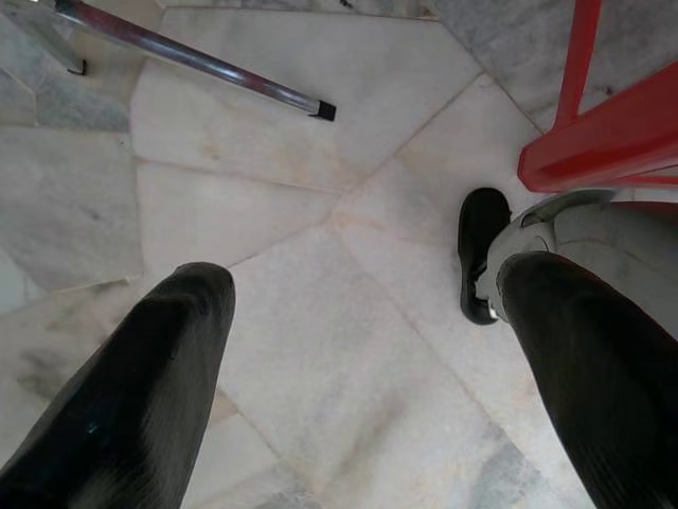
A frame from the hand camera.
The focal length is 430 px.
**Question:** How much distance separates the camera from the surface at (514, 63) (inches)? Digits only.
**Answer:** 23.5

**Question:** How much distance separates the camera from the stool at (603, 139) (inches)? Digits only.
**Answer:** 16.1

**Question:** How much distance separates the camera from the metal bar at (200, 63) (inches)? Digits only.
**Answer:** 18.5

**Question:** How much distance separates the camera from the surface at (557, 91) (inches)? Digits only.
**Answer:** 23.5

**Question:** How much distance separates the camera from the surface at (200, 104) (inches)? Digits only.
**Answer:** 25.5

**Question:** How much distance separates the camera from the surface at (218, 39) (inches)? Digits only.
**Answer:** 25.4

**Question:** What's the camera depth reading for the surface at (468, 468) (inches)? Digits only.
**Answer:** 26.4

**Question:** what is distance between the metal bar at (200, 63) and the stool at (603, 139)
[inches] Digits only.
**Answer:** 16.5

